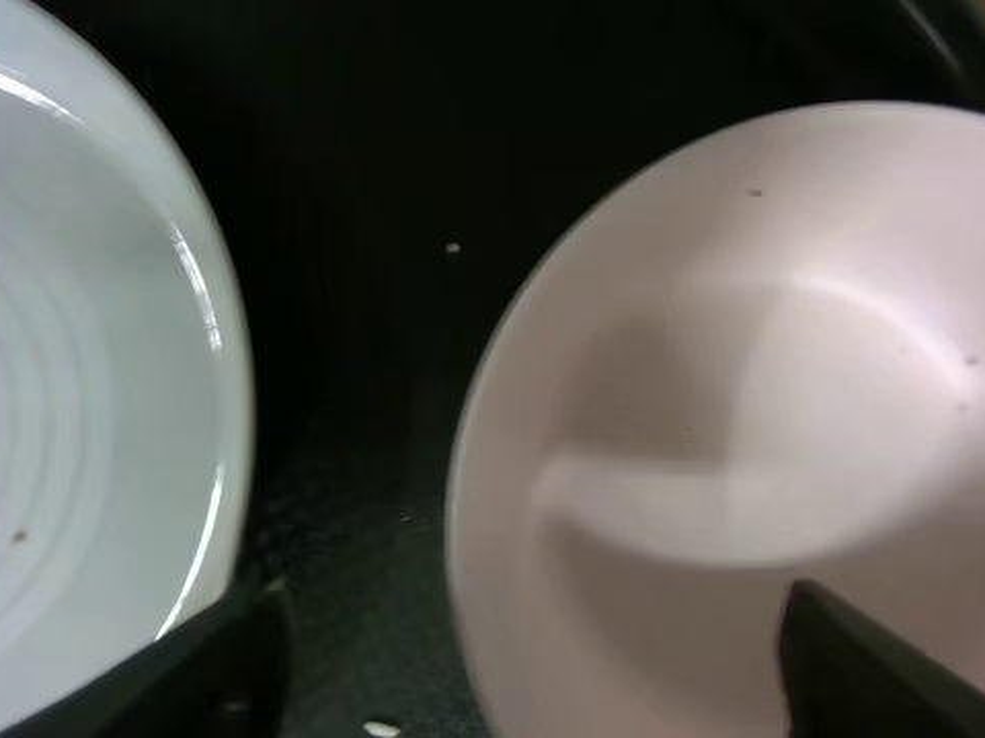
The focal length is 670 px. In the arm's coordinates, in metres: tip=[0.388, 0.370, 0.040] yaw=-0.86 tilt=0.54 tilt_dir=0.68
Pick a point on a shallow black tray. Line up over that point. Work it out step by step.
Shallow black tray: at (397, 126)
Where the gripper would land: (524, 605)
Error right in the picture ≈ -0.028 m
Error up in the picture ≈ 0.093 m
Picture right, in the arm's axes = (cos(yaw), sin(yaw)) = (cos(-0.86), sin(-0.86)) = (0.652, -0.758)
Picture up, in the arm's axes = (-sin(yaw), cos(yaw)) = (0.758, 0.652)
Move = error right × picture right + error up × picture up = -0.028 × (0.652, -0.758) + 0.093 × (0.758, 0.652) = (0.052, 0.082) m
New position = tip + move = (0.388, 0.370) + (0.052, 0.082) = (0.440, 0.452) m
Length of the move = √(0.052² + 0.082²) = 0.097 m
Lined up to begin with (within 0.02 m)? 0.097 ≥ 0.02, so no
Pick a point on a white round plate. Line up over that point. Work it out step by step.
White round plate: at (834, 376)
Where the gripper would land: (524, 605)
Error right in the picture ≈ 0.065 m
Error up in the picture ≈ 0.038 m
Picture right, in the arm's axes = (cos(yaw), sin(yaw)) = (cos(-0.86), sin(-0.86)) = (0.652, -0.758)
Picture up, in the arm's axes = (-sin(yaw), cos(yaw)) = (0.758, 0.652)
Move = error right × picture right + error up × picture up = 0.065 × (0.652, -0.758) + 0.038 × (0.758, 0.652) = (0.071, -0.024) m
New position = tip + move = (0.388, 0.370) + (0.071, -0.024) = (0.459, 0.346) m
Length of the move = √(0.071² + (-0.024)²) = 0.075 m
Lined up to begin with (within 0.02 m)? 0.075 ≥ 0.02, so no
